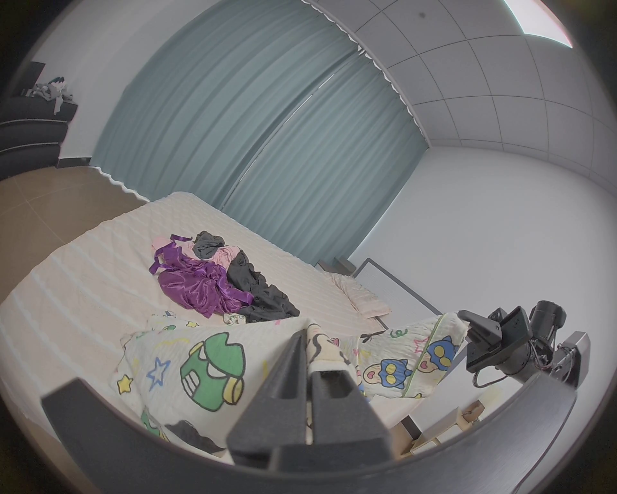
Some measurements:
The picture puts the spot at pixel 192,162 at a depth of 123.7 centimetres.
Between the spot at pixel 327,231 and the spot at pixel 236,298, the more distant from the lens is the spot at pixel 327,231.
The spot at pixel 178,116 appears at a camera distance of 100.6 centimetres.
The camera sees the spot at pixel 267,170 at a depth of 150.3 centimetres.
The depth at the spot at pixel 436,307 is 117.6 centimetres.
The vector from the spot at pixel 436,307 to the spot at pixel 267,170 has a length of 200.1 centimetres.
